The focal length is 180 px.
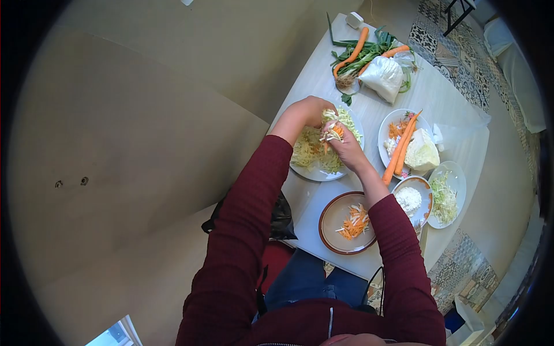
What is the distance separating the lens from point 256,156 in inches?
11.57

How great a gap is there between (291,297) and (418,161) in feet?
1.62

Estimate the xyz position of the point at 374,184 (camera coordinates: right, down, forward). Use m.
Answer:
(0.198, 0.014, 0.333)

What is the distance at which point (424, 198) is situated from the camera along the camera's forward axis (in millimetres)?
405

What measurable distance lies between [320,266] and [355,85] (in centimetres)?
62.2

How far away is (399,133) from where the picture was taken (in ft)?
1.37

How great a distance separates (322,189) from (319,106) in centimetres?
23.6

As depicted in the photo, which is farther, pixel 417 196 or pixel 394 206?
pixel 417 196

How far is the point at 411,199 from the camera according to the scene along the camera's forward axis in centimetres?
41.0

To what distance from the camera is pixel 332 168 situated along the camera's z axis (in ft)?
1.51

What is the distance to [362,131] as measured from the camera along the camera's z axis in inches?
17.16

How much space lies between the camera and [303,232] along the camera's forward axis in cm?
52.1

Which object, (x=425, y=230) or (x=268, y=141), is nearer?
(x=268, y=141)

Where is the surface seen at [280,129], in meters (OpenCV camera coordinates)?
(0.001, -0.083, 0.300)

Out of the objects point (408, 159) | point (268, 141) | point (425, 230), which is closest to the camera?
point (268, 141)

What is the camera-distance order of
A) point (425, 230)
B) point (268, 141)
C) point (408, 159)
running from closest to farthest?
point (268, 141)
point (408, 159)
point (425, 230)

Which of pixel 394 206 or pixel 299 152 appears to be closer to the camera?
pixel 394 206

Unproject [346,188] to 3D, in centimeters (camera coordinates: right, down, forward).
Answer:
(18.8, 3.1, 47.5)

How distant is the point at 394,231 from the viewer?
29.2 centimetres

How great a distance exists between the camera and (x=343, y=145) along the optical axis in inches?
13.90

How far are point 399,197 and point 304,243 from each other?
32.0 cm

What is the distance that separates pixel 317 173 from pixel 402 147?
0.26m

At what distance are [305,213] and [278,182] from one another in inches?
9.82
